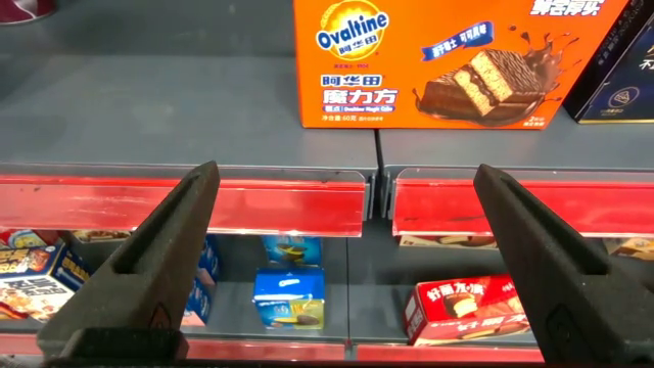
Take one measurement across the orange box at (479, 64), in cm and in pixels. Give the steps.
Real size ≈ 17.1 cm
Opposite edges: (296, 64), (586, 64)
Size in the image = 586 − 296 = 290 px
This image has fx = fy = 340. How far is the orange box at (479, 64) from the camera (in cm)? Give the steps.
Depth = focal length × real size / size in the image = 340 × 17.1 / 290 = 20.0 cm
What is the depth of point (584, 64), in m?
0.196
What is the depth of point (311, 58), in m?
0.195
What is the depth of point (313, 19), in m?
0.178
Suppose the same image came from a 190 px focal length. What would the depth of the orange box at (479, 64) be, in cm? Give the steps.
Depth = focal length × real size / size in the image = 190 × 17.1 / 290 = 11.2 cm
